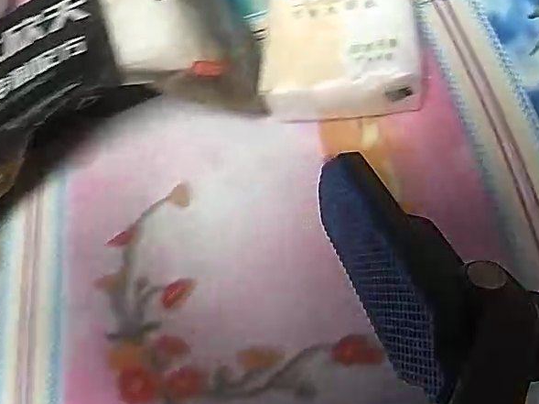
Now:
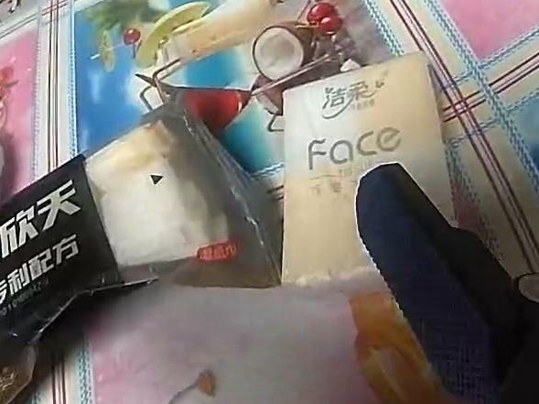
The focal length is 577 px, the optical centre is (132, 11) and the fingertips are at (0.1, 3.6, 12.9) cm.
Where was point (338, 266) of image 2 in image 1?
[312, 79]
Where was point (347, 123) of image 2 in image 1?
out of view
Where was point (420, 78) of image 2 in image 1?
out of view
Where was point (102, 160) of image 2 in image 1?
out of view
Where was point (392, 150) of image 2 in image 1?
out of view
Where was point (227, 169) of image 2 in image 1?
[221, 4]
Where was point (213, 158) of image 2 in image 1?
out of view
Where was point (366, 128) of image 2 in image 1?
out of view
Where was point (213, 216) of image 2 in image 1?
[207, 38]
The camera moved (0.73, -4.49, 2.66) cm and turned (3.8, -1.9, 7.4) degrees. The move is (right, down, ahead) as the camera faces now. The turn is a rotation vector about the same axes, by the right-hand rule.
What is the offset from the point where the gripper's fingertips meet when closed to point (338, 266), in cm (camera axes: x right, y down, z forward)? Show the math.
In image 1: (312, 79)
Lens distortion: too large to triangulate
Estimated depth ~ 13.3 cm
Right of the camera ~ 5.4 cm
Down from the camera ~ 6.6 cm
Offset = (right, down, depth) - fingertips = (5.4, 6.6, 13.3) - (0.1, 3.6, 12.9) = (5.3, 3.0, 0.4) cm
Would closing now pinch that exact spot? no
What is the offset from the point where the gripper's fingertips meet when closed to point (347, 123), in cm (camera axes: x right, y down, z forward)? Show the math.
In image 1: out of view, so can't triangulate
Estimated depth ~ 15.8 cm
Right of the camera ~ 6.3 cm
Down from the camera ~ 3.3 cm
Offset = (right, down, depth) - fingertips = (6.3, 3.3, 15.8) - (0.1, 3.6, 12.9) = (6.2, -0.3, 2.9) cm
Would closing now pinch that exact spot? no
